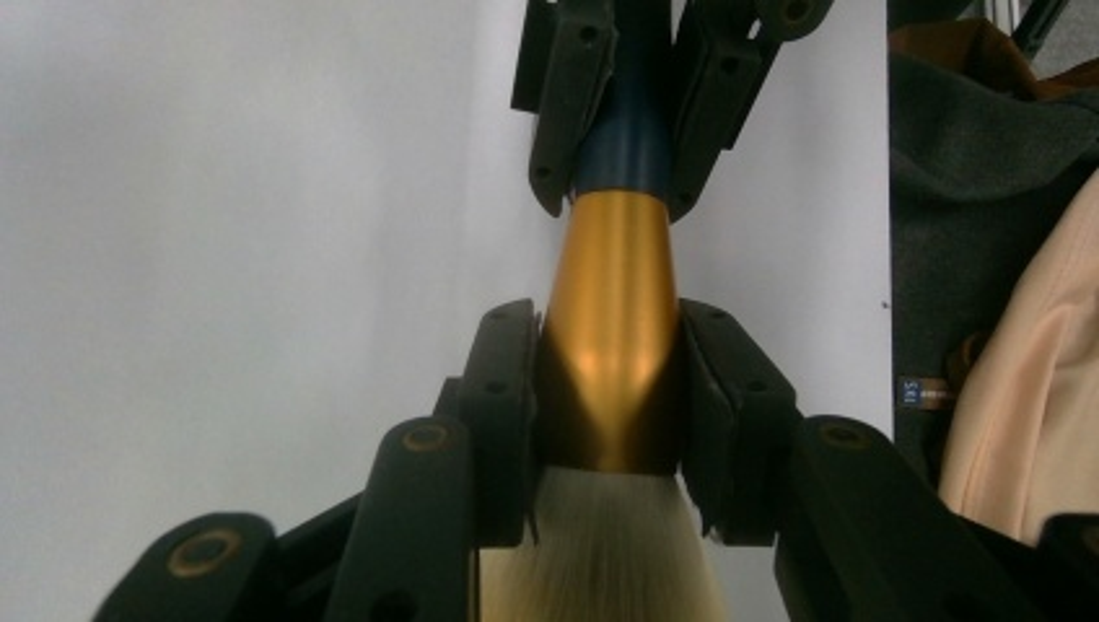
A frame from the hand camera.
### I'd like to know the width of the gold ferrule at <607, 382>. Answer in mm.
Close to 19 millimetres.

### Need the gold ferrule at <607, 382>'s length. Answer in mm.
Around 38 millimetres, longest side.

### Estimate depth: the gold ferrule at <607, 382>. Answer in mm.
76 millimetres.

